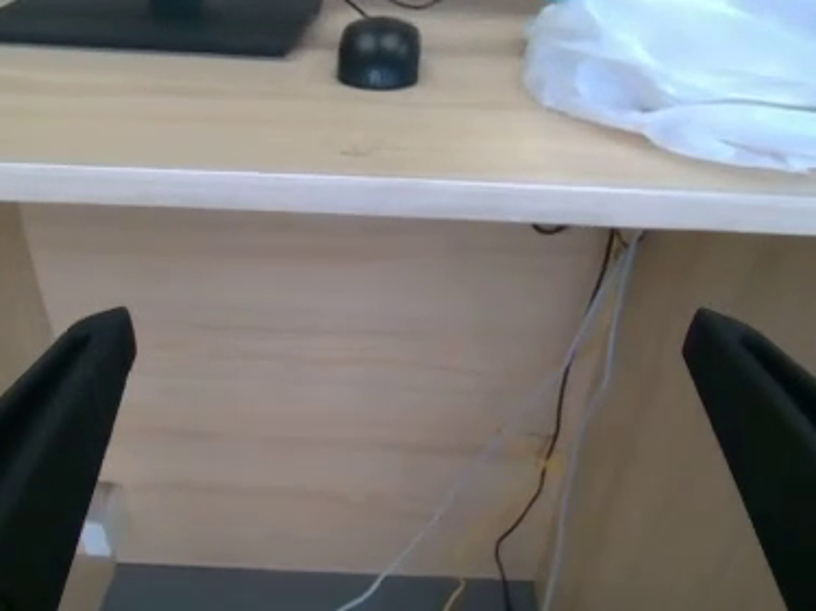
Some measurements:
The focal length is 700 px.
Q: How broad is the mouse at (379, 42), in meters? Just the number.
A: 0.048
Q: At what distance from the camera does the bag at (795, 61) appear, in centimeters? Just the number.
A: 32.4
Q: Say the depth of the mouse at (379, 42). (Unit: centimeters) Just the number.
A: 42.1
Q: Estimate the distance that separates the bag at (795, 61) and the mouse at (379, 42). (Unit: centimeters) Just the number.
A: 22.2
